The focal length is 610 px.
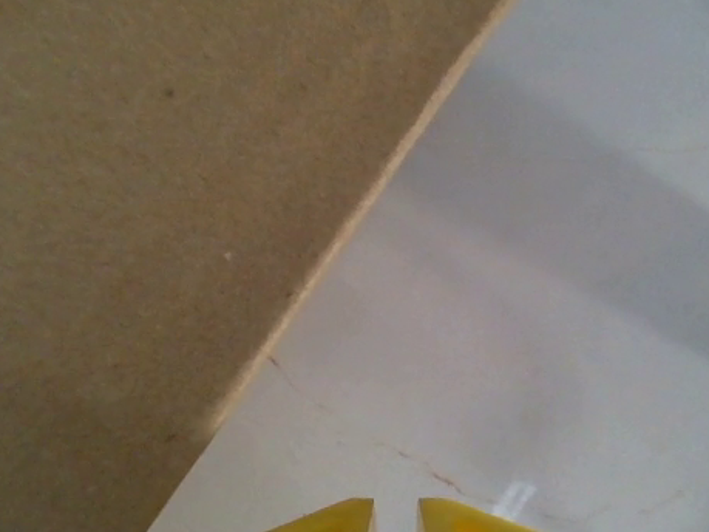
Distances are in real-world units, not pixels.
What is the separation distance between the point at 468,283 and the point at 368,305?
4.3 cm

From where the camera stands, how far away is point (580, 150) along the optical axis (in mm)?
275

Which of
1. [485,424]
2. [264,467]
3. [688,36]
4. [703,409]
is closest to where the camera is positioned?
[264,467]

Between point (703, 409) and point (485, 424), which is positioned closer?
point (485, 424)

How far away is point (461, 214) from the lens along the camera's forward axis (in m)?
0.25

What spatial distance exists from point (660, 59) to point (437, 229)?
161mm

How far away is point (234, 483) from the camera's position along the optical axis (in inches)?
7.93

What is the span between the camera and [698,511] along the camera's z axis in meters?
0.23

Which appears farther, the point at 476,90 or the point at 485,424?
the point at 476,90

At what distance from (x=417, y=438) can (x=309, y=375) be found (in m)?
0.05

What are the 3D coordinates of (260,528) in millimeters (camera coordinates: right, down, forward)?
(-31, 87, 199)

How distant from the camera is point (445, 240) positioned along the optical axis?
0.25 m

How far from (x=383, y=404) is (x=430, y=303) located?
0.04 meters

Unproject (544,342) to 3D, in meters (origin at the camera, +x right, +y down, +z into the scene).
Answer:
(0.077, 0.031, 0.242)

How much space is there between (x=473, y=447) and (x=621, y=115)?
0.574 feet

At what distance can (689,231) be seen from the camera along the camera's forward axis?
0.28m

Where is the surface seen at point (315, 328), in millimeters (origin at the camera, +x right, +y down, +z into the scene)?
(-14, 23, 223)

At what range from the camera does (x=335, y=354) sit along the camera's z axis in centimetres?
22.2

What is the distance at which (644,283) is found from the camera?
26.1cm

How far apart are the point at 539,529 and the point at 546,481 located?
1.8cm

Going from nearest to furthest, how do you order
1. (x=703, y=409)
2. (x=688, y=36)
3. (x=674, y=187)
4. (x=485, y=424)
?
(x=485, y=424)
(x=703, y=409)
(x=674, y=187)
(x=688, y=36)

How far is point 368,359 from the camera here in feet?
0.73
